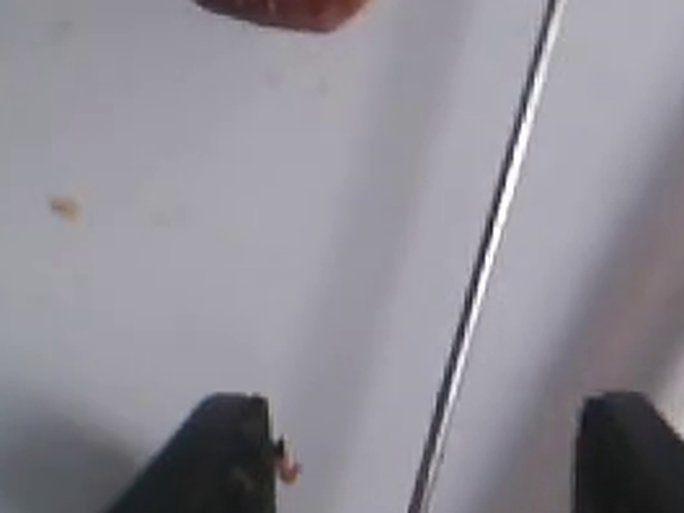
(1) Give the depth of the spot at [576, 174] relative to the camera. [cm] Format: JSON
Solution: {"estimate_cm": 17.0}
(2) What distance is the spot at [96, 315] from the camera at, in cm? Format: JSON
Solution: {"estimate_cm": 18.4}
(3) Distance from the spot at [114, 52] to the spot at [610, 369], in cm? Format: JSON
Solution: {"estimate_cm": 8.0}
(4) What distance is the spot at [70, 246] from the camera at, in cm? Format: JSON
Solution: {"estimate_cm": 18.1}
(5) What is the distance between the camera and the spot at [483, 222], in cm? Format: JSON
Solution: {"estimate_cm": 17.3}
